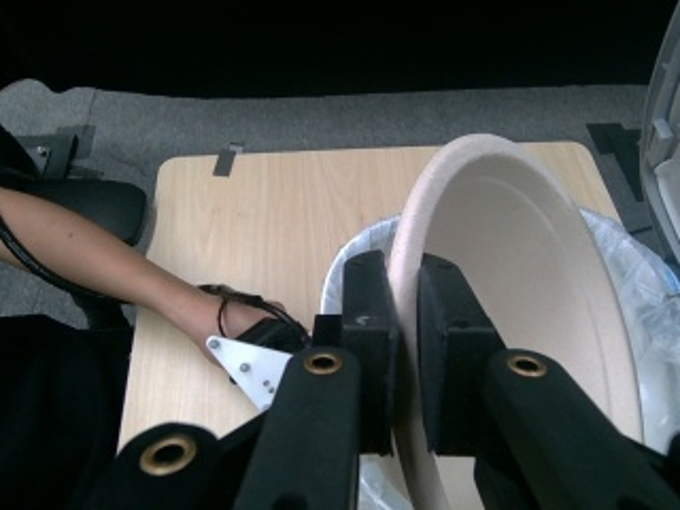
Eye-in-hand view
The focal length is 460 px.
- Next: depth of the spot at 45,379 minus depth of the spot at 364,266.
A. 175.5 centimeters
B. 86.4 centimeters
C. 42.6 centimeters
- C
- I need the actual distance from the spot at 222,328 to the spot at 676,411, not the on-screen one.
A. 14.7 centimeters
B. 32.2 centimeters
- B
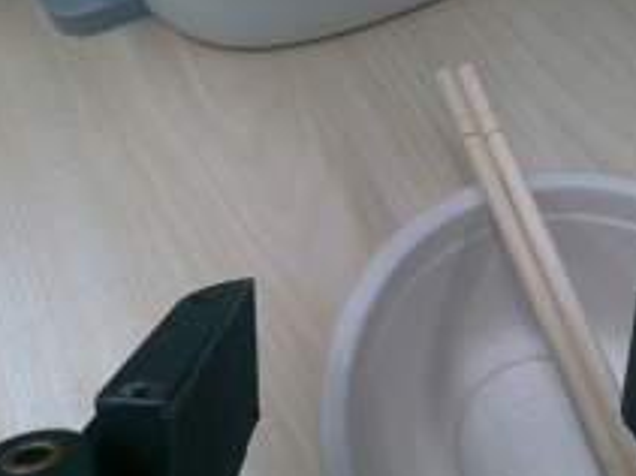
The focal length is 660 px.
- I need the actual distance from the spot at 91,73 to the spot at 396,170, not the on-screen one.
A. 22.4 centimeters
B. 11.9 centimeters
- B
